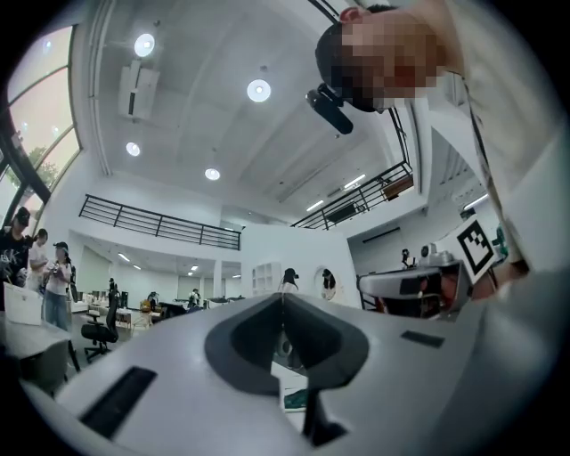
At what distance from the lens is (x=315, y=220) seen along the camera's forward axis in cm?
503.3

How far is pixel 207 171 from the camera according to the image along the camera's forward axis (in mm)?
3924

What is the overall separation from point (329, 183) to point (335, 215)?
2.779 metres

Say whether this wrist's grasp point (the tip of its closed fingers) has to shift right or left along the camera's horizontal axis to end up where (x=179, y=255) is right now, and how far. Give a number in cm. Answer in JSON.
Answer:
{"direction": "left", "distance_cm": 322.3}

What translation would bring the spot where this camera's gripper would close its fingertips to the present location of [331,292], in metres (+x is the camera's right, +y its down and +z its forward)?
(0.819, 1.058, 2.012)

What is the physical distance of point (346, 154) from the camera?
4.888 meters

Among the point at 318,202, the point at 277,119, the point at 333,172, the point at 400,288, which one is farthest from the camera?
the point at 318,202

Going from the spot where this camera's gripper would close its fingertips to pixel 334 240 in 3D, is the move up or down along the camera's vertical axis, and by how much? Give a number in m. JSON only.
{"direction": "down", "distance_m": 0.170}

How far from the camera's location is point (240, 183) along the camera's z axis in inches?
226.12

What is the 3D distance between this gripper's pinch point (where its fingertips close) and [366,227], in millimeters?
3696

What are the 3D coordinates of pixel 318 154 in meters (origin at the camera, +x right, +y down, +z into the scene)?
(1.379, -2.960, 4.886)

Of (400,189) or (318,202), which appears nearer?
(400,189)

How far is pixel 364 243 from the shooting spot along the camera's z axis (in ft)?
12.380

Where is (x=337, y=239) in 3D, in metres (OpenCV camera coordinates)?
(0.952, 0.189, 2.264)

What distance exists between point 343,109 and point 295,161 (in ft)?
8.506

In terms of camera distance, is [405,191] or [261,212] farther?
[261,212]

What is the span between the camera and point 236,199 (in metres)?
5.607

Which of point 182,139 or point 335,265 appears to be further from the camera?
point 182,139

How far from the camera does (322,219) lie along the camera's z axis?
15.215 feet

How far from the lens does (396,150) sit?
335.0 centimetres

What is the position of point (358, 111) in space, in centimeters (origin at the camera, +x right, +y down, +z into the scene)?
(248.6, -389.9, 329.1)

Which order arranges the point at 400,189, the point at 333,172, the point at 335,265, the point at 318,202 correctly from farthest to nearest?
the point at 318,202
the point at 333,172
the point at 400,189
the point at 335,265

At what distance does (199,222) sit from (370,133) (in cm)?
717.3

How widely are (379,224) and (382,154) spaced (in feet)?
13.499

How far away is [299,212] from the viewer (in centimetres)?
795.7

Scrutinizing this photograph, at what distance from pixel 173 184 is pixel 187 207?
3.642ft

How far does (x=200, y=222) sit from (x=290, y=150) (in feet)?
13.977
